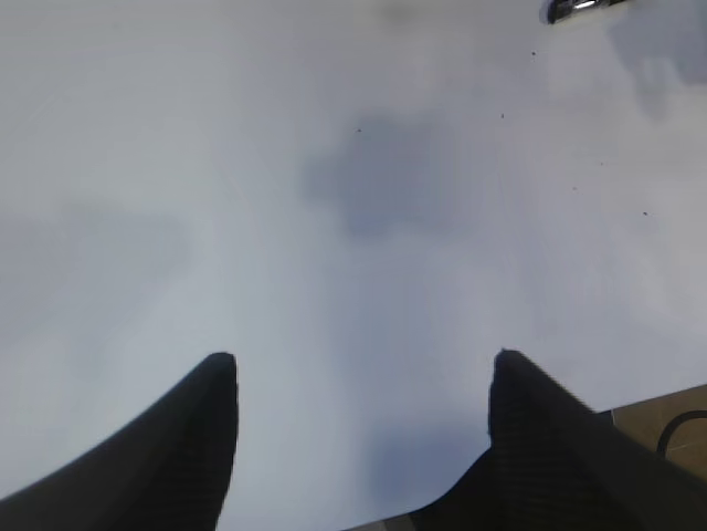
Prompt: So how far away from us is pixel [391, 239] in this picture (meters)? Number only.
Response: 0.293

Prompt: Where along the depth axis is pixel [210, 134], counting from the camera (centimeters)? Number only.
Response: 28.2

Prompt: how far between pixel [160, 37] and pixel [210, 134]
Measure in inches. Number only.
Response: 2.2

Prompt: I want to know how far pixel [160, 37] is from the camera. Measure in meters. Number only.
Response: 0.280

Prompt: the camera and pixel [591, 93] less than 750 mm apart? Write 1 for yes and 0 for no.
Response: 1

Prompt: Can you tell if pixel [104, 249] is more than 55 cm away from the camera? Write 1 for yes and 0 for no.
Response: 0

